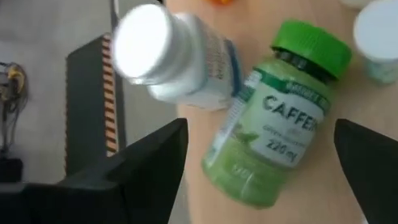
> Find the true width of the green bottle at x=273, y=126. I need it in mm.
approximately 44 millimeters
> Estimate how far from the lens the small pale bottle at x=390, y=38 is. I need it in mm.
approximately 101 millimeters
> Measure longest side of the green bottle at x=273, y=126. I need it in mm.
approximately 95 millimeters
